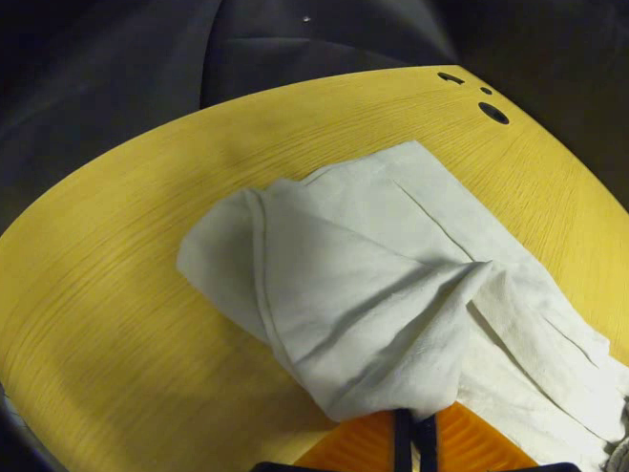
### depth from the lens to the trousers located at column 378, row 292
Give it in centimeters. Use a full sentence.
The range from the camera to the trousers located at column 378, row 292 is 15.2 centimeters.

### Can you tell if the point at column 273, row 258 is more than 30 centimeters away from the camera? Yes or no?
No

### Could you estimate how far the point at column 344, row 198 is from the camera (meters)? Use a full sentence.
In camera coordinates, the point at column 344, row 198 has a depth of 0.195 meters.

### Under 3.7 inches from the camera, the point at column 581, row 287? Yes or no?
No

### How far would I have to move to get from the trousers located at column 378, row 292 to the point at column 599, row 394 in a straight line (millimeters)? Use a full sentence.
The trousers located at column 378, row 292 and the point at column 599, row 394 sit about 204 millimeters from each other.

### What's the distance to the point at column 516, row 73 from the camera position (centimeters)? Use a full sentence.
The point at column 516, row 73 lies at roughly 36.0 centimeters from the camera.

